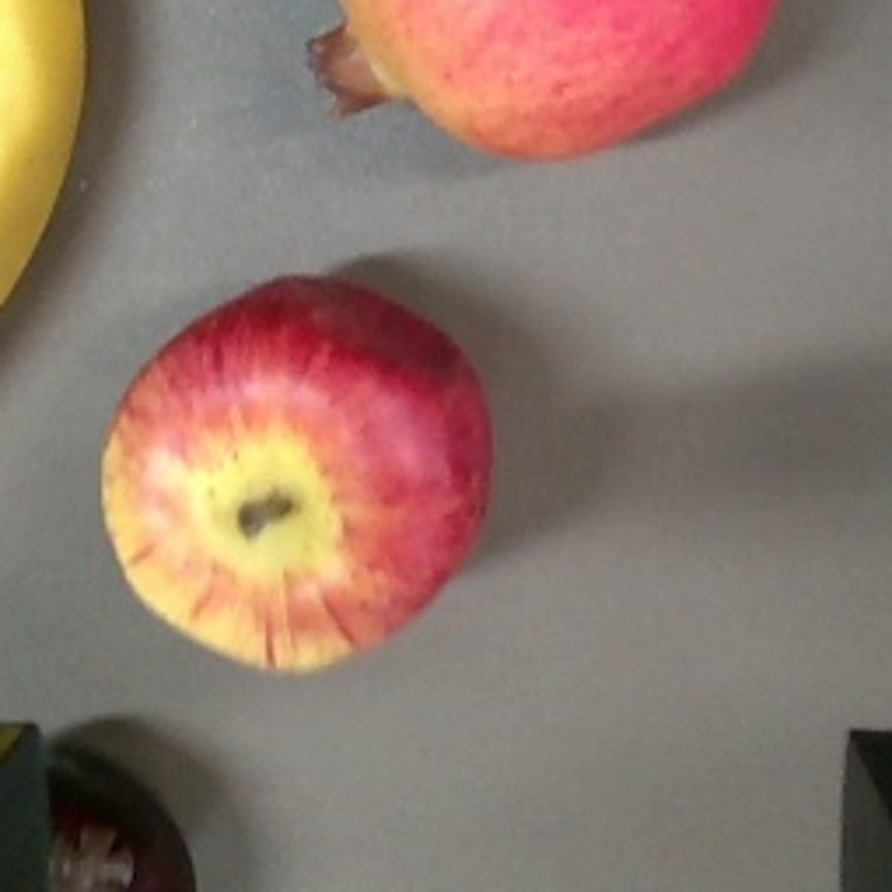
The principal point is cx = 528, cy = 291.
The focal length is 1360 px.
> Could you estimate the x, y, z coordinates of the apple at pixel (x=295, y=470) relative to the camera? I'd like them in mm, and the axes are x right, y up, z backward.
(-40, -31, -234)
